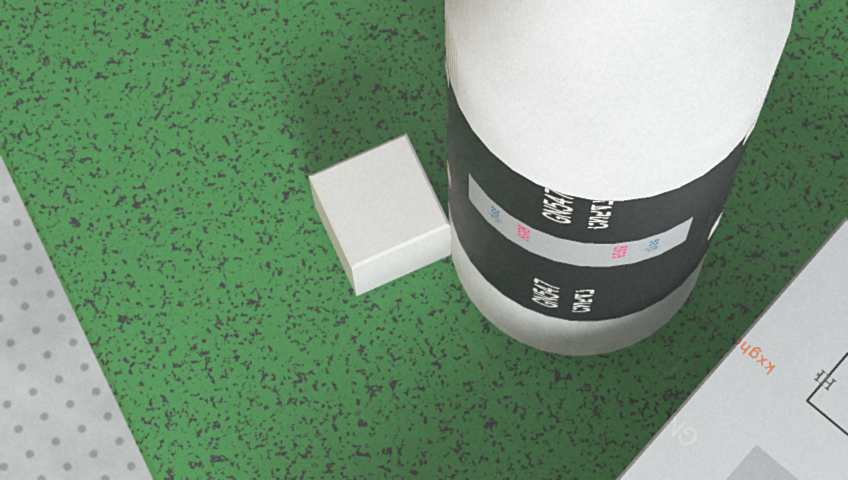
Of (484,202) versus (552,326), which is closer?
(484,202)

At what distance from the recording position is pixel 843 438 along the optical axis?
0.58m

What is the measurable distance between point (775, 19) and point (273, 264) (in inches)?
9.04

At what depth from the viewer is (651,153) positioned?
0.48 m

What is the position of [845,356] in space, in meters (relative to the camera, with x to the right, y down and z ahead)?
(0.109, 0.030, 0.582)

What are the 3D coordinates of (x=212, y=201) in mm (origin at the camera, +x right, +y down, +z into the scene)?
(-63, -11, 670)

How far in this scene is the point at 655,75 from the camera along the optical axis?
0.46 metres

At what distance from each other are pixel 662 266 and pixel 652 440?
45 millimetres

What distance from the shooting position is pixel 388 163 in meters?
0.64

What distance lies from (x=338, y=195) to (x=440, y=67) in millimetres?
66

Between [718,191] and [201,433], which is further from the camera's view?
[201,433]

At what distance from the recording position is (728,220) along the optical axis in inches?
26.22

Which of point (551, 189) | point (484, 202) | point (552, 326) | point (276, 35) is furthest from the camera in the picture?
point (276, 35)

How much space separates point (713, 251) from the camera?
0.66 m

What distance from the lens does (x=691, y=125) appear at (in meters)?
0.47

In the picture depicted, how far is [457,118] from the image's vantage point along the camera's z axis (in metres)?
0.53

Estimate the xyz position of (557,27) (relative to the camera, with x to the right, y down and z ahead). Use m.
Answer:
(0.027, -0.043, 0.455)

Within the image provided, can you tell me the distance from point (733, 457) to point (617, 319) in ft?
0.20

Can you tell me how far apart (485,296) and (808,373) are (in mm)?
101

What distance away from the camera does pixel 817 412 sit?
1.897ft

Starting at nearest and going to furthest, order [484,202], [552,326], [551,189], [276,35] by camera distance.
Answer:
[551,189]
[484,202]
[552,326]
[276,35]

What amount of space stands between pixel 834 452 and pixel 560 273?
8.4 cm

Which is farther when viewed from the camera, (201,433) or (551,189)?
(201,433)
